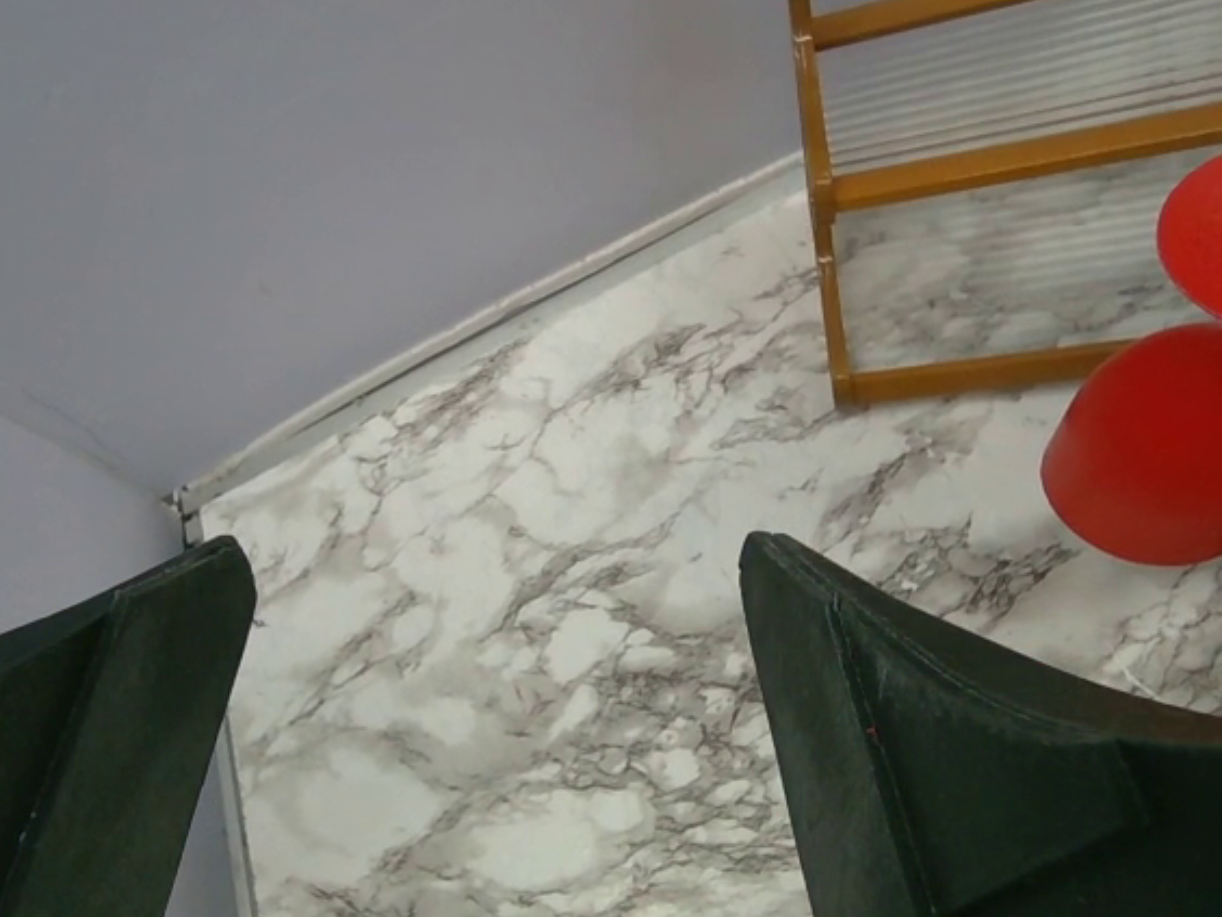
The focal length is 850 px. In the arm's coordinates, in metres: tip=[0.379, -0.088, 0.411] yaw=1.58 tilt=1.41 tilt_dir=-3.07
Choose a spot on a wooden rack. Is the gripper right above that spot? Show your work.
Wooden rack: pixel (891, 176)
Where the gripper would land: (758, 813)
Gap right in the image ~ 0.127 m
Gap up in the image ~ 0.282 m
Image right, in the arm's axes = (cos(yaw), sin(yaw)) = (cos(1.58), sin(1.58)) = (-0.009, 1.000)
Image up, in the arm's axes = (-sin(yaw), cos(yaw)) = (-1.000, -0.009)
Move = gap right * image right + gap up * image up = 0.127 * (-0.009, 1.000) + 0.282 * (-1.000, -0.009) = (-0.283, 0.124) m
Goal = tip + move = (0.379, -0.088) + (-0.283, 0.124) = (0.096, 0.036) m
Length of the move = sqrt((-0.283)**2 + 0.124**2) = 0.309 m
Lined up (within 0.02 m)? 0.309 >= 0.02, so no
